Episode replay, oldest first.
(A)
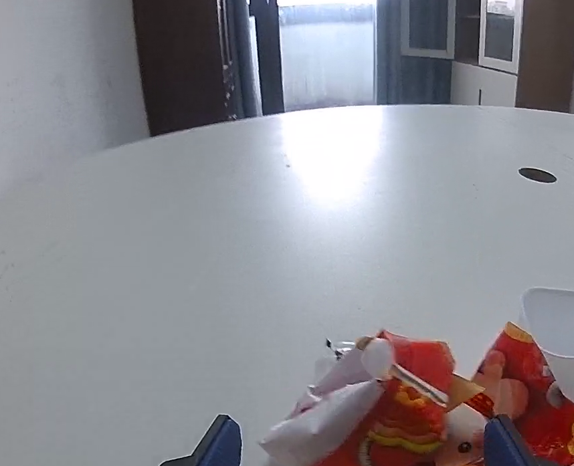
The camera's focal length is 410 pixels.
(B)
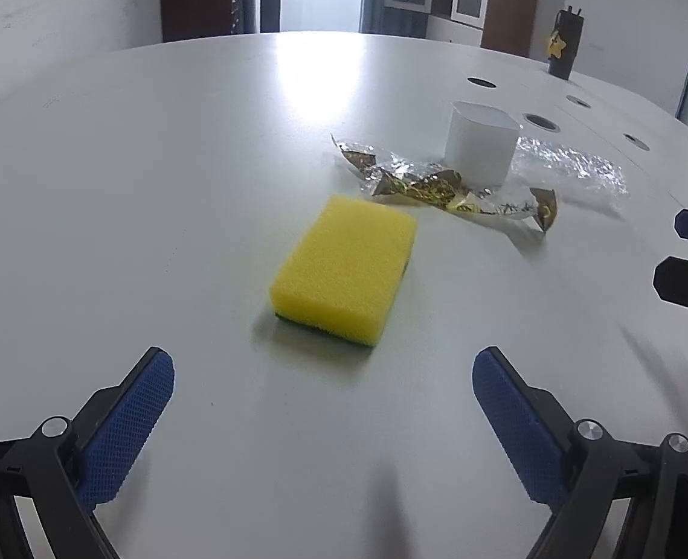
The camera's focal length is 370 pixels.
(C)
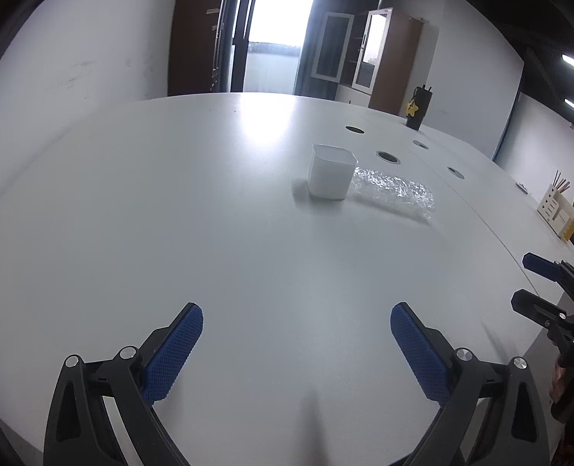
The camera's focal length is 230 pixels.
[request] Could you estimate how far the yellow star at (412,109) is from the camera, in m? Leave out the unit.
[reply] 0.84
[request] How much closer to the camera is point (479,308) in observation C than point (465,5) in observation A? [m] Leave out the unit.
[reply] 2.07
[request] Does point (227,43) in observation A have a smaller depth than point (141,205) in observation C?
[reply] no
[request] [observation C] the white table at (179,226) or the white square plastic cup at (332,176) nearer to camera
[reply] white table
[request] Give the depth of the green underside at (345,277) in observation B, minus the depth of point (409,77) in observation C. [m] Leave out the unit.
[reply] -1.57
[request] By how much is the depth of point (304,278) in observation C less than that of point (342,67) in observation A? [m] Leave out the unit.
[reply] 2.86
